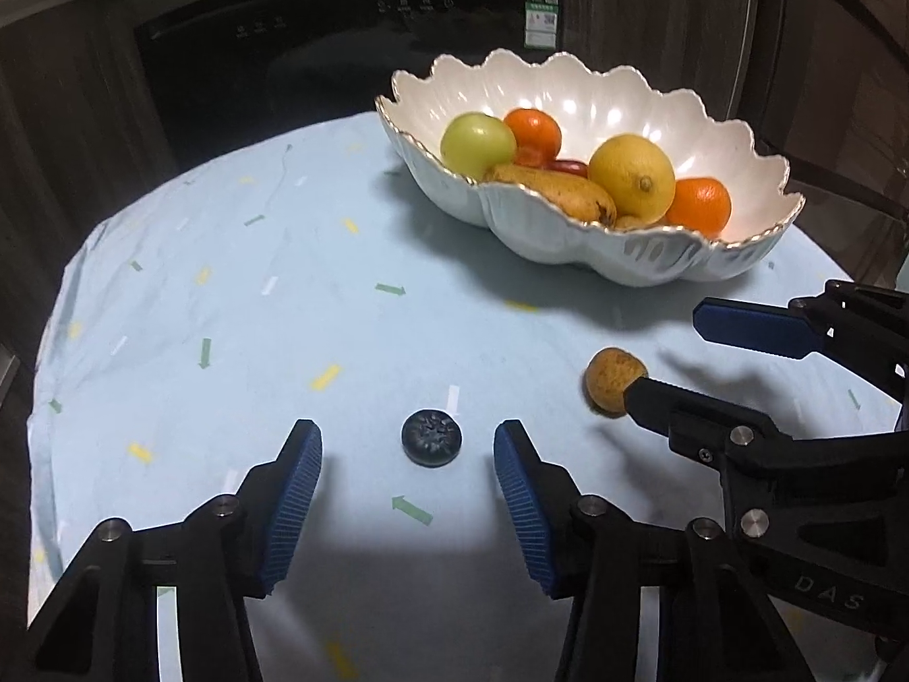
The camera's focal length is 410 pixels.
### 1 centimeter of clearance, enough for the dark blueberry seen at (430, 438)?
No

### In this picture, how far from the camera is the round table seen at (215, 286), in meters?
0.211 meters, roughly.

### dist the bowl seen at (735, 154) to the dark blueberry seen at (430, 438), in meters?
Best guess: 0.304 meters.

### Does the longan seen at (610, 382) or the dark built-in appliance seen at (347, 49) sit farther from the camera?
The farther one is the dark built-in appliance.

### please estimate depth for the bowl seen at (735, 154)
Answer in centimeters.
Maybe 21.1 centimeters.

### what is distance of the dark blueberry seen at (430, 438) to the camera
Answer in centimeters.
Roughly 13.9 centimeters.

